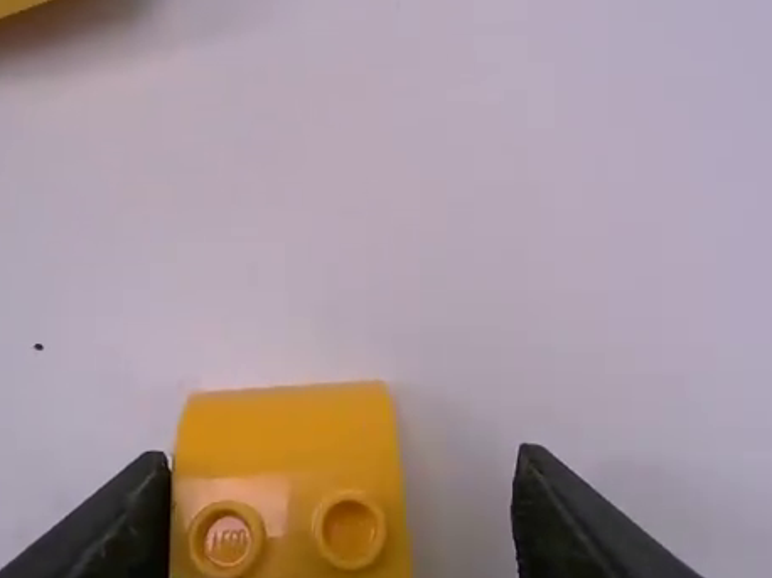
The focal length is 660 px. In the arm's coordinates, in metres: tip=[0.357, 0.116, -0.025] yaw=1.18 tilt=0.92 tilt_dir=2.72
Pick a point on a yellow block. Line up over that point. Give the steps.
Yellow block: at (289, 447)
Spot straight below the gripper: (345, 486)
Gap right in the image: about -0.008 m
Gap up in the image: about 0.004 m
Image right, in the arm's axes = (cos(yaw), sin(yaw)) = (cos(1.18), sin(1.18)) = (0.381, 0.925)
Image up, in the arm's axes = (-sin(yaw), cos(yaw)) = (-0.925, 0.381)
Move = gap right * image right + gap up * image up = -0.008 * (0.381, 0.925) + 0.004 * (-0.925, 0.381) = (-0.007, -0.006) m
New position = tip + move = (0.357, 0.116) + (-0.007, -0.006) = (0.350, 0.110) m
Distance to move = sqrt((-0.007)^2 + (-0.006)^2) = 0.009 m
Already lined up (within 0.02 m)? 0.009 < 0.02, so yes
